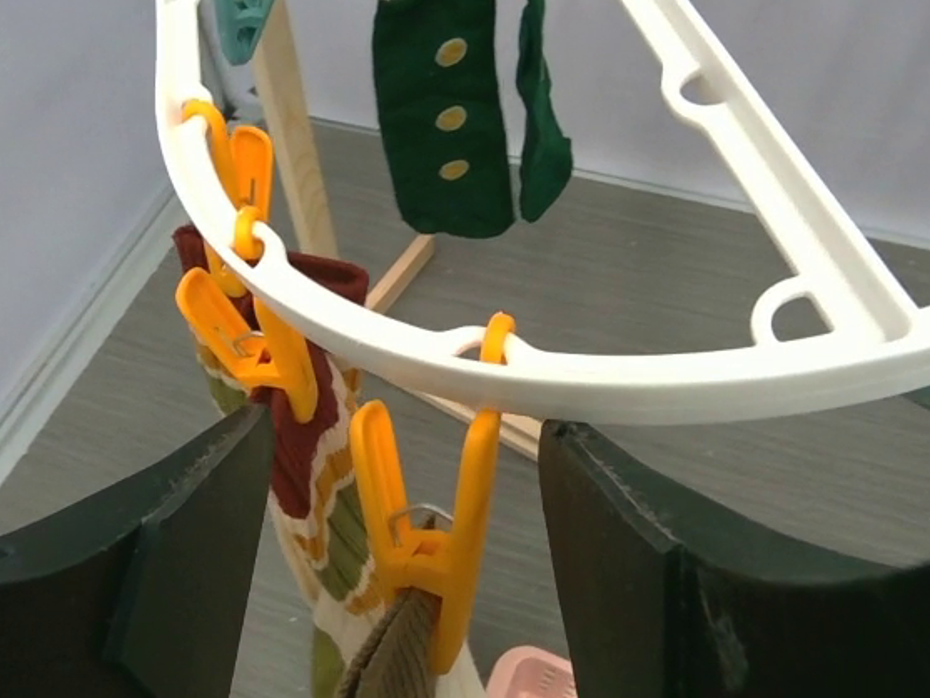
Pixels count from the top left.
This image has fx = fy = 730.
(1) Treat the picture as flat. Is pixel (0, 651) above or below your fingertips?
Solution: below
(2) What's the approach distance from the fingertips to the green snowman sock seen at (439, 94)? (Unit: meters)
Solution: 0.24 meters
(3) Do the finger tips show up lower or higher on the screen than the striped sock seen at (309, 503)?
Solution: higher
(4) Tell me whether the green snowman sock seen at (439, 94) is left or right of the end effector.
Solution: right
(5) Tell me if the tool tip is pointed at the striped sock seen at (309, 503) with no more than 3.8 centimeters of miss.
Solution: no
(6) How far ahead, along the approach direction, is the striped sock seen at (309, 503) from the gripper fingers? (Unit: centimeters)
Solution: 1 centimeter
